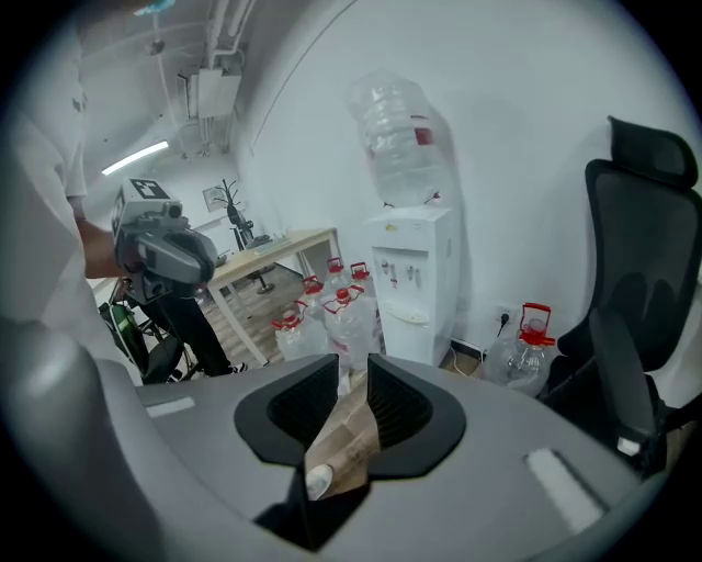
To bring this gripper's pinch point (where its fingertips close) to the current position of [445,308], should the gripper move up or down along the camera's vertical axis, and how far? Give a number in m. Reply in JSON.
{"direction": "down", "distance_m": 0.082}

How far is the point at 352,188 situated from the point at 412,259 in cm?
65.8

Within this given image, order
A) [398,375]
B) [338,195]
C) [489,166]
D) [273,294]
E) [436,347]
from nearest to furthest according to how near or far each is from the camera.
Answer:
[398,375]
[489,166]
[436,347]
[338,195]
[273,294]

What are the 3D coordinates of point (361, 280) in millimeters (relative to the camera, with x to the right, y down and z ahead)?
(57, 23, 1024)

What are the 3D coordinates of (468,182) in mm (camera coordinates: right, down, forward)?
(442, -356, 504)

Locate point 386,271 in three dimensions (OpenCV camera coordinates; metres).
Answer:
(0.138, -0.020, 0.659)

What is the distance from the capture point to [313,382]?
81 millimetres

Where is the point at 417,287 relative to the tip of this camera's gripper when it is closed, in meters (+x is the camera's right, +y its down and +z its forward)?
(0.244, -0.016, 0.474)

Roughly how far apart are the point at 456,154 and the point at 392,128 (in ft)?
0.898

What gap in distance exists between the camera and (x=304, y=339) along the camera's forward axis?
0.784 meters

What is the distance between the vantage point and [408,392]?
67 mm

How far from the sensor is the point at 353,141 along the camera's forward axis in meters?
0.784

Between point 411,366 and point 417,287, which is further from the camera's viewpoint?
point 417,287

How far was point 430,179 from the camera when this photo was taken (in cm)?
50.4

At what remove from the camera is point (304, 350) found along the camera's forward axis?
78.0 centimetres

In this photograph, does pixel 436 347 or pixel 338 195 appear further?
pixel 338 195

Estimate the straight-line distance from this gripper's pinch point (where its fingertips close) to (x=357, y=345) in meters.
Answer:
0.790

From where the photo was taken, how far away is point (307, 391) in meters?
0.076

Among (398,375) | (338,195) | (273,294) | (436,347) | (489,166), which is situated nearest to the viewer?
(398,375)

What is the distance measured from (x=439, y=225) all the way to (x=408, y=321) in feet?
1.264

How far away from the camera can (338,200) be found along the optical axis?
107.5 cm

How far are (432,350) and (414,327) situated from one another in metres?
0.135

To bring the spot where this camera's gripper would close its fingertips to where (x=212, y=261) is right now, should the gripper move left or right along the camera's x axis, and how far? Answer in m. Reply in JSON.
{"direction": "left", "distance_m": 0.155}

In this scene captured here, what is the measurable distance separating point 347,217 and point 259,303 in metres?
1.777

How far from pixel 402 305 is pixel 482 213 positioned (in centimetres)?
49.0

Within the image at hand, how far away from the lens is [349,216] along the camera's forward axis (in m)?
1.067

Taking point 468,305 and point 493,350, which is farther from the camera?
point 468,305
